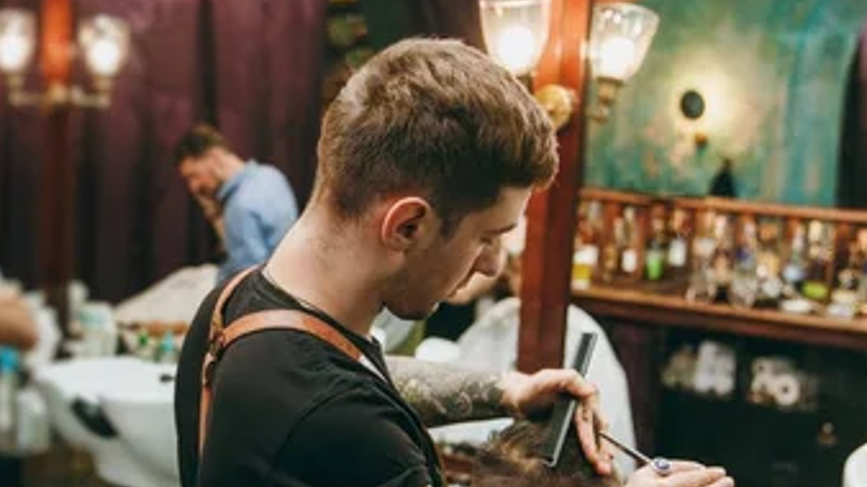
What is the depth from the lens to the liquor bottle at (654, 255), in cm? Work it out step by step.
Opposite edges: (657, 221), (652, 282)
True size across the view ≈ 10.7 cm
Apparent size = √((657 - 652)² + (282 - 221)²) = 61 px
Focal length ≈ 1370 px
Depth = focal length · true size / apparent size = 1370 · 10.7 / 61 = 240.3 cm
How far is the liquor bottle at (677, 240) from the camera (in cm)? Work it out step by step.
Opposite edges: (680, 208), (676, 271)
True size across the view ≈ 11.0 cm
Apparent size = √((680 - 676)² + (271 - 208)²) = 63 px
Depth = focal length · true size / apparent size = 1370 · 11.0 / 63 = 239.2 cm
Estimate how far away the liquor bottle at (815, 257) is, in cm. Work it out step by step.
Opposite edges: (824, 222), (814, 301)
True size across the view ≈ 13.1 cm
Apparent size = √((824 - 814)² + (301 - 222)²) = 80 px
Depth = focal length · true size / apparent size = 1370 · 13.1 / 80 = 224.3 cm
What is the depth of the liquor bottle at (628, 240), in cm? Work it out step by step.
Opposite edges: (626, 207), (630, 275)
True size across the view ≈ 12.1 cm
Apparent size = √((630 - 626)² + (275 - 207)²) = 68 px
Depth = focal length · true size / apparent size = 1370 · 12.1 / 68 = 243.8 cm
